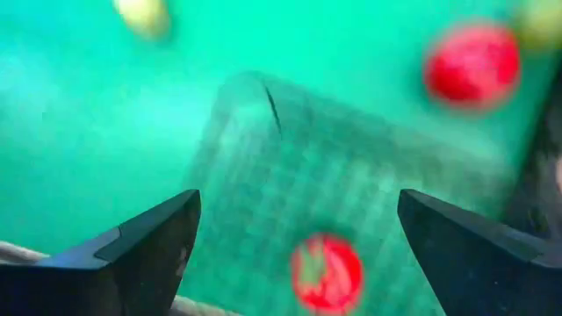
What forward distance along the gripper's axis separates the fingertips from the pale yellow-green round fruit @ (145, 16) in inches? -> 8.5
For alignment with the red tomato @ (472, 67), is a rightward move of the end effector required? (yes/no) -> yes
Tell me the up/down offset of the red tomato @ (472, 67) relative to the end effector's line of sight in the wrist image. (Unit: inches) -> 1.7 up
